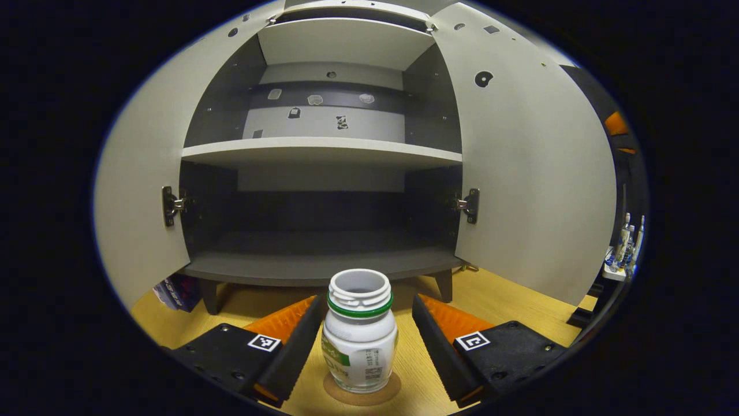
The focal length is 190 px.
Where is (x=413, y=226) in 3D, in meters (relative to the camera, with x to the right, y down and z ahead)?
(0.119, 0.048, 0.471)

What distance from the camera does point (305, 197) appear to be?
1.549 feet

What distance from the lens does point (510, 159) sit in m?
0.185

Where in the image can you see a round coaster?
(364,398)

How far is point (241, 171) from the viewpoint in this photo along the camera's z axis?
0.411 meters

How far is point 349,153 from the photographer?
27.9cm

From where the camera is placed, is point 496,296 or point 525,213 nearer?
point 525,213

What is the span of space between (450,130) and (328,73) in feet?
1.512

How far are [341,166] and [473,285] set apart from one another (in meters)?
0.487

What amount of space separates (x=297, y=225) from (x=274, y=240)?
4.33 inches

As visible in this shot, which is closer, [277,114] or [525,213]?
[525,213]

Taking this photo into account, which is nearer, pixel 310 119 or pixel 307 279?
pixel 307 279

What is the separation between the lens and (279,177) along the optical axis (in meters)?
0.443

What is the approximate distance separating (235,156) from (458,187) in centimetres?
38.7

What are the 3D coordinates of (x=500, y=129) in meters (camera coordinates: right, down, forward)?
(0.189, -0.131, 0.189)

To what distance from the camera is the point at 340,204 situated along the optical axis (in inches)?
19.73

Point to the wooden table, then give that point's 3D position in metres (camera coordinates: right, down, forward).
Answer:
[508, 301], at (0.313, 0.230, 0.274)

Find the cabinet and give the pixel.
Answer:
(320,152)

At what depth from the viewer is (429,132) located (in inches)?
15.79

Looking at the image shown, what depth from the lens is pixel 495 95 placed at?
17.6 cm

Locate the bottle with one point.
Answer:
(359, 333)
